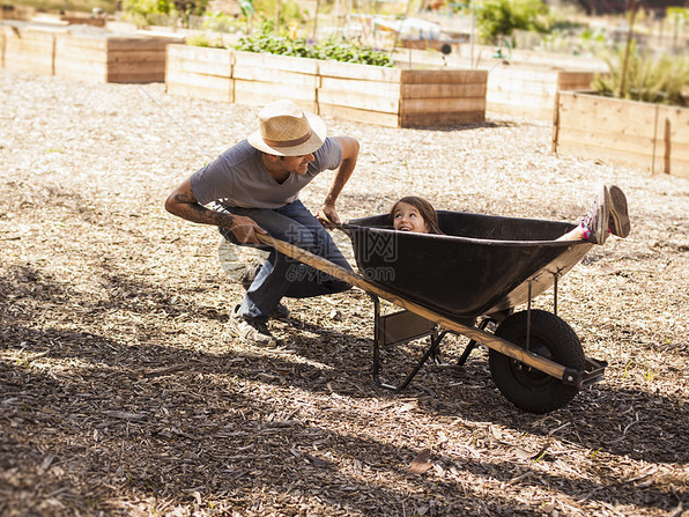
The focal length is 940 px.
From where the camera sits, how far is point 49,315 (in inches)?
166

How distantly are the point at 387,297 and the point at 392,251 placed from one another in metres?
0.21

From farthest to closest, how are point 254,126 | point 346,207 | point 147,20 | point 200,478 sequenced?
point 147,20 → point 254,126 → point 346,207 → point 200,478

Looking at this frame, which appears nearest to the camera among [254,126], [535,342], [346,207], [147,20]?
[535,342]

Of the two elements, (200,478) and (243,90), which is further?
(243,90)

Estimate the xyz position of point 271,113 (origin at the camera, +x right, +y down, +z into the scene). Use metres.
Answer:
(-0.31, -0.61, 3.97)

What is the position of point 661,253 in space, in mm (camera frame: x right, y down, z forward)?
(2043, -30, 6136)

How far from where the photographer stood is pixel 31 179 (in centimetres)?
646

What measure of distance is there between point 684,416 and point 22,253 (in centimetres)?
334

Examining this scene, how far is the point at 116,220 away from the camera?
5880mm

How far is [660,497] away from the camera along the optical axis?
3230 millimetres

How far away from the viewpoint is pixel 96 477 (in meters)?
2.94

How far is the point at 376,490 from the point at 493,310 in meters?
0.99

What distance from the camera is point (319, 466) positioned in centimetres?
328

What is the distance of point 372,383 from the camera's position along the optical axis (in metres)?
4.06

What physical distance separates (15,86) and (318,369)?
730 cm

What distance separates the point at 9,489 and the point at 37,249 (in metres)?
2.64

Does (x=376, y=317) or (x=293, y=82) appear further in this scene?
(x=293, y=82)

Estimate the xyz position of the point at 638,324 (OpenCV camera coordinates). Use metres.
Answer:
(1.51, 0.34, 4.88)

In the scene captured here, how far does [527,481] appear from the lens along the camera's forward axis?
330 centimetres

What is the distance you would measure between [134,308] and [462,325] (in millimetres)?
1706

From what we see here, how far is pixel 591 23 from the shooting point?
27.5m

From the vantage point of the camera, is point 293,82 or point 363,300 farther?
point 293,82
